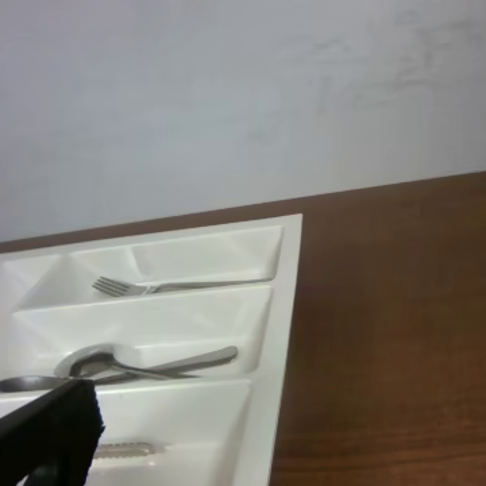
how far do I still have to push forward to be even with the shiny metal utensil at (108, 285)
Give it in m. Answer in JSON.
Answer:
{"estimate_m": 0.346}
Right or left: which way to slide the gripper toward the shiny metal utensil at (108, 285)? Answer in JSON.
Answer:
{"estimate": "left"}
